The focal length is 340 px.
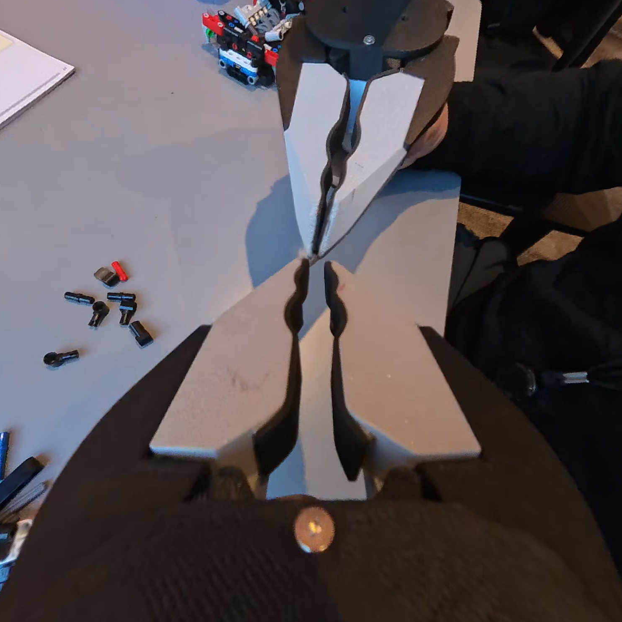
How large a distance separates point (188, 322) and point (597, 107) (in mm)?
395

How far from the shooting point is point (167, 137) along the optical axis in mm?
280

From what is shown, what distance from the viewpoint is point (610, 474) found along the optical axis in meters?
0.216

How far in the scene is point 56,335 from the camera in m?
0.212

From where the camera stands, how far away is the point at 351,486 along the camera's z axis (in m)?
0.220

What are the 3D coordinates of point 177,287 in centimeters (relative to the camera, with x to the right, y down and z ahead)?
(-9.4, -1.7, 23.9)

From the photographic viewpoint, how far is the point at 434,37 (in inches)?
6.23

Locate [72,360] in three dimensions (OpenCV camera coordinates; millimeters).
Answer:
(-145, 29, 210)

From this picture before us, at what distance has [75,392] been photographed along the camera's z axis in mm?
205

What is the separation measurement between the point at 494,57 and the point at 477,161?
2.868ft

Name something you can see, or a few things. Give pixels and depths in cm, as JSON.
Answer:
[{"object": "partly built lego model", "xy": [260, 36], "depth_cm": 30.4}, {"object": "red pin", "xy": [119, 270], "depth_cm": 22.9}]

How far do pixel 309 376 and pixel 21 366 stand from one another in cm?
17.3

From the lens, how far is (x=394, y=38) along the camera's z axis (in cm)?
16.0

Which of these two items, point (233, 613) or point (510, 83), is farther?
point (510, 83)

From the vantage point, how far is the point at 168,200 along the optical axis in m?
0.260

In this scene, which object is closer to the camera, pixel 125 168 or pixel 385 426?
pixel 385 426

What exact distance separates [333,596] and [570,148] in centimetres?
40.8
